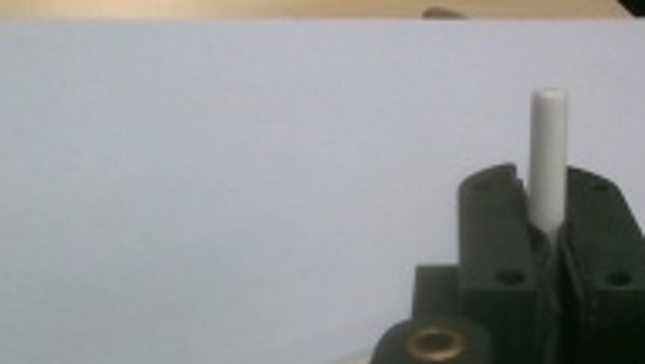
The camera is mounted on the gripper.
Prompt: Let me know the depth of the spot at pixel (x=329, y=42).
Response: 47 cm

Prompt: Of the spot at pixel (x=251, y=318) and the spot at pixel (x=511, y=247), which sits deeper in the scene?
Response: the spot at pixel (x=251, y=318)

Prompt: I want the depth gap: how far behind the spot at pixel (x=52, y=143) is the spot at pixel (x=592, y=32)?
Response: 25 cm

